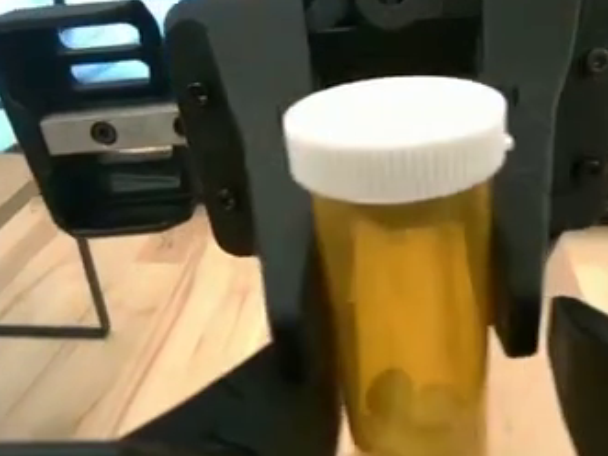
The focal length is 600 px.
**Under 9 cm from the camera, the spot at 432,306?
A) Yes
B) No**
A) Yes

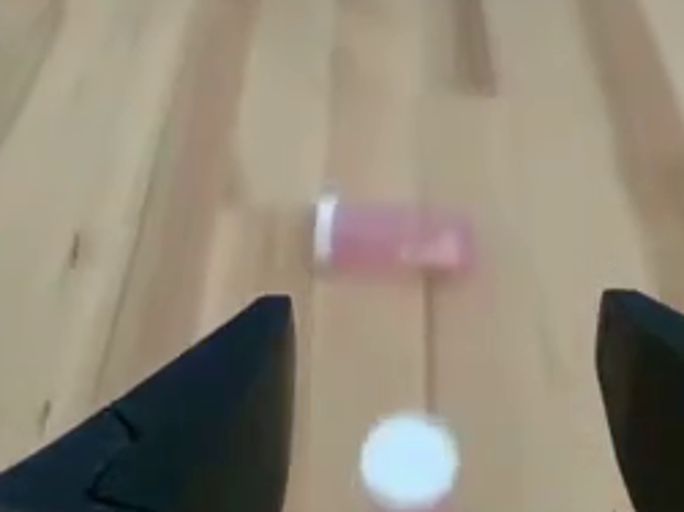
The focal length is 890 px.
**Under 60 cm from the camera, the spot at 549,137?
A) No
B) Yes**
B) Yes

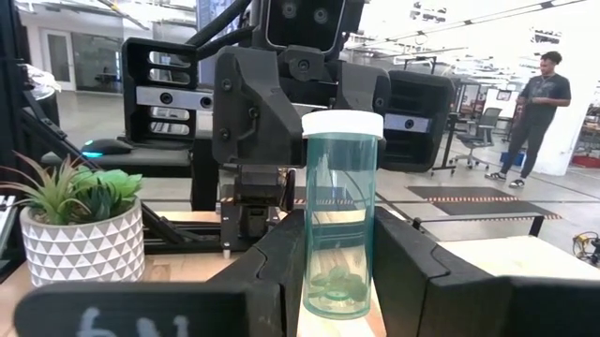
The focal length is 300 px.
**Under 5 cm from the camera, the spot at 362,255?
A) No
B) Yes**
A) No

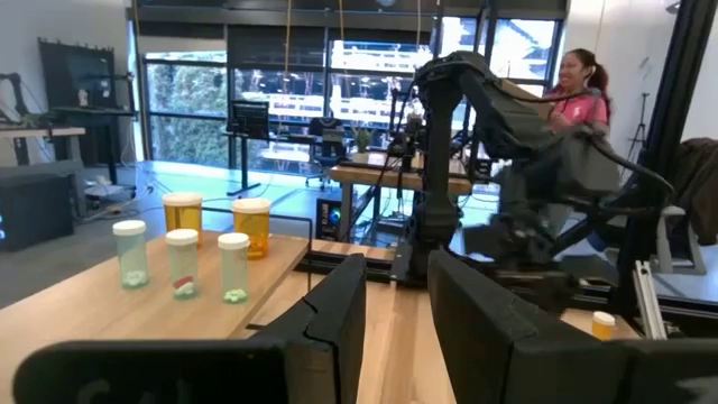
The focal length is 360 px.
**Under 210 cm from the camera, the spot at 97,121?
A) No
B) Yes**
A) No

